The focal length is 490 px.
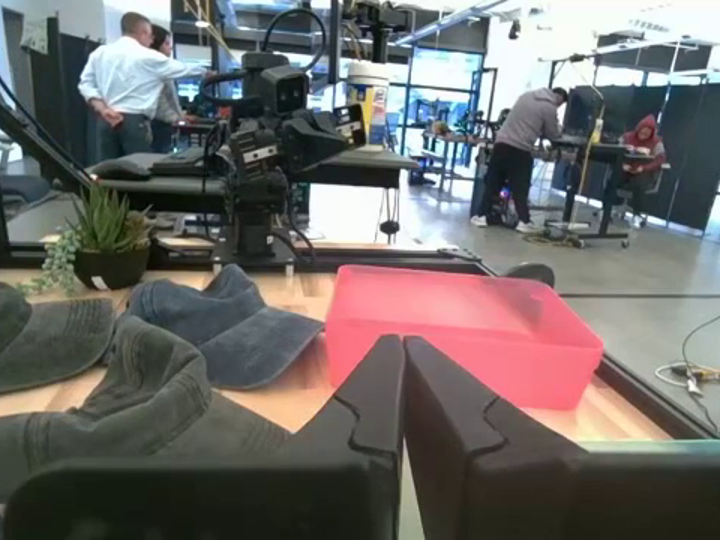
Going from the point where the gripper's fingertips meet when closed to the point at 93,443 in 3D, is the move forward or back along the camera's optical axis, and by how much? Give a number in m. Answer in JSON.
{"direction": "forward", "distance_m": 0.162}

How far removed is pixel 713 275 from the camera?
3551 mm

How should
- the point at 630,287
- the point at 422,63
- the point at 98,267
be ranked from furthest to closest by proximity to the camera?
the point at 422,63
the point at 630,287
the point at 98,267

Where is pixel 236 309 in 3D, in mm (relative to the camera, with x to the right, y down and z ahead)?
(-126, 40, 495)

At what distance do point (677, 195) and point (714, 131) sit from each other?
606mm

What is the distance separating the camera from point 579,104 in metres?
4.108

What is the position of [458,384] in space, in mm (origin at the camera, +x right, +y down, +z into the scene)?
(16, 19, 80)

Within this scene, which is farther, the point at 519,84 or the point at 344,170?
the point at 519,84

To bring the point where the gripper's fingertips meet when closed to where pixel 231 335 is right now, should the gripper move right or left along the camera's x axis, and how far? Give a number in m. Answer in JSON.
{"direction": "left", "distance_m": 0.135}

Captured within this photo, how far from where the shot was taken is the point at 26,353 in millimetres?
435

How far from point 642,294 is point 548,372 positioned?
10.131ft

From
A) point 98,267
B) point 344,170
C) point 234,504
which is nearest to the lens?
point 234,504

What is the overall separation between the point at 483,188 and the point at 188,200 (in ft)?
11.292

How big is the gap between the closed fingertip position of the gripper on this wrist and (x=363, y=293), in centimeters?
49.1

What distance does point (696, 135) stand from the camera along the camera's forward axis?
4253 millimetres

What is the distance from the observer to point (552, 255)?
369.8 centimetres

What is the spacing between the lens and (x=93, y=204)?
0.612 meters

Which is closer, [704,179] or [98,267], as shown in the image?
[98,267]

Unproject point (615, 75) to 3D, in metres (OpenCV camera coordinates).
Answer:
(2.406, -1.826, 4.541)

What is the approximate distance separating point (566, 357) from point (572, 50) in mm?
4898

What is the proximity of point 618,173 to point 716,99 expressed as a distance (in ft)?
3.563

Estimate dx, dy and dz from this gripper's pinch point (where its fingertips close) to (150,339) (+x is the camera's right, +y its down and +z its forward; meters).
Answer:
(-0.174, 0.035, 0.270)

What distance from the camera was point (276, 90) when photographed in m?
0.578

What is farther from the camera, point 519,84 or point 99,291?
point 519,84

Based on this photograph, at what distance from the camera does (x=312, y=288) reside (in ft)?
2.286

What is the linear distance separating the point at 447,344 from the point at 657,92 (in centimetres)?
501.1

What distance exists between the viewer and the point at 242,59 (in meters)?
0.619
